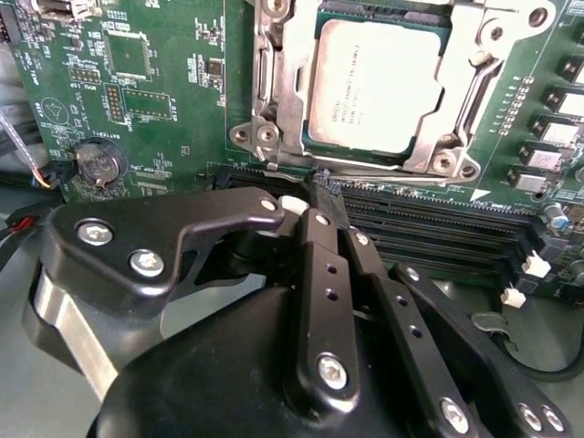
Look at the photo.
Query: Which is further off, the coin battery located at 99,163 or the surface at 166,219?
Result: The more distant is the coin battery located at 99,163.
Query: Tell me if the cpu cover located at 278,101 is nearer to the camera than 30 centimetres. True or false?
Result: true
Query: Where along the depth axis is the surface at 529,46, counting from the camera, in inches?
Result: The camera is 4.6 inches from the surface at 529,46.
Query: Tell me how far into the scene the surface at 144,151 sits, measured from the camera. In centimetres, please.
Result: Looks like 16.4 centimetres.
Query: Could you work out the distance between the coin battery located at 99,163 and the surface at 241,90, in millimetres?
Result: Approximately 77 millimetres.
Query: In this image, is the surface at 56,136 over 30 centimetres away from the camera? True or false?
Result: false
